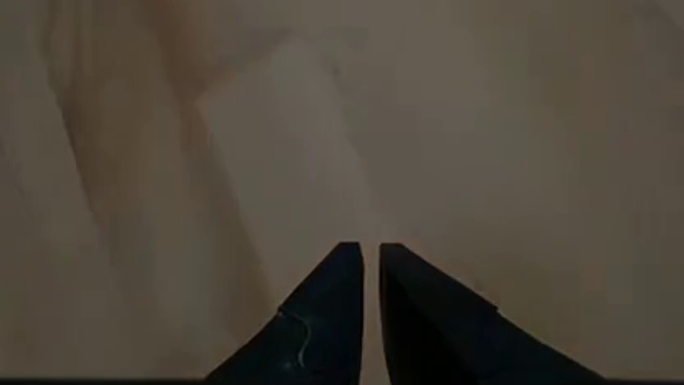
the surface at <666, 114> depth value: 14 cm
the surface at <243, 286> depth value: 16 cm
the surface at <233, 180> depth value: 17 cm
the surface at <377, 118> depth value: 16 cm
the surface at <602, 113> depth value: 14 cm
